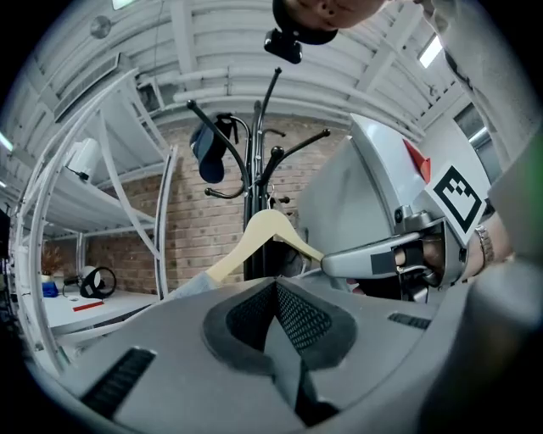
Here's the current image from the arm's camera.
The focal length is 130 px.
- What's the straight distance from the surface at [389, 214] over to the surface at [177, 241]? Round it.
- about 95 cm
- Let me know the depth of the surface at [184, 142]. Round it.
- about 88 cm
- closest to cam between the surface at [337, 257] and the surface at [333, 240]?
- the surface at [337, 257]
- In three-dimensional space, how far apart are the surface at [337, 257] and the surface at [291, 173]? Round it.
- about 89 cm
